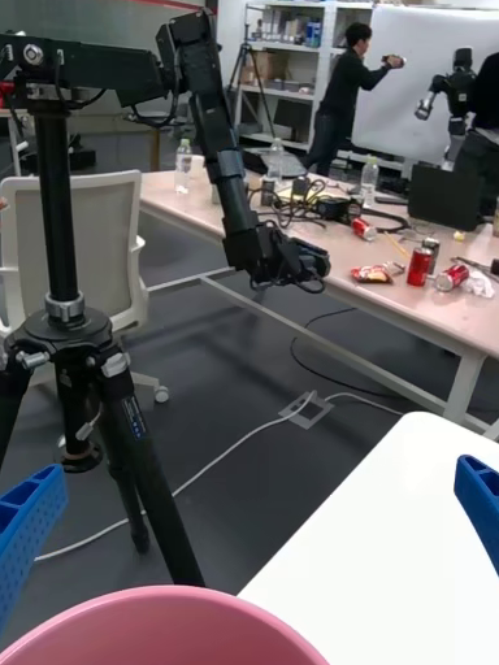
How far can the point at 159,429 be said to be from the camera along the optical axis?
1.95 meters

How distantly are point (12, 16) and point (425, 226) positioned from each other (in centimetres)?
585.4

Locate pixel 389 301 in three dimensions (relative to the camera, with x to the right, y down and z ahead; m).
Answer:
(0.364, -0.080, 1.316)

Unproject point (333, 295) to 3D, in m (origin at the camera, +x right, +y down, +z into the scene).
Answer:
(0.240, -0.106, 1.451)

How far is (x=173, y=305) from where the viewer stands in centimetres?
292.6

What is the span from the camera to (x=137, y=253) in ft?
5.87

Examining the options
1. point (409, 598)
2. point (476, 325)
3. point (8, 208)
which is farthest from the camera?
point (8, 208)

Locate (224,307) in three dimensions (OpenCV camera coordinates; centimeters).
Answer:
(-14.4, -14.6, 293.6)

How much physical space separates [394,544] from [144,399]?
1696 mm

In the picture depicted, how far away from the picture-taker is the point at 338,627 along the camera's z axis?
1.472 feet

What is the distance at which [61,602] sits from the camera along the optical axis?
1.32 metres

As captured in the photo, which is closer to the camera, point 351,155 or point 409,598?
point 409,598

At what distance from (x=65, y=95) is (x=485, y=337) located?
1.04 m

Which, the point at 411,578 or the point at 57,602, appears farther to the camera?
the point at 57,602

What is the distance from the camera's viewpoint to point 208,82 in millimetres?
519

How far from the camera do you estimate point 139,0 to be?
6238 millimetres

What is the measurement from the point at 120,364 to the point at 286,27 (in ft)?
22.32

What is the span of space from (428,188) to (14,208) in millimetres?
1500

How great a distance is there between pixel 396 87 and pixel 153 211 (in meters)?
4.57

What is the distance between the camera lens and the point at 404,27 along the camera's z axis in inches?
208.37

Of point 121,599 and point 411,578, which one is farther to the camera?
point 411,578

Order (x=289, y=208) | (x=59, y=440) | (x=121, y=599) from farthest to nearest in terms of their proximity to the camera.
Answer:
1. (x=289, y=208)
2. (x=59, y=440)
3. (x=121, y=599)

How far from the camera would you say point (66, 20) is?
5.93 metres
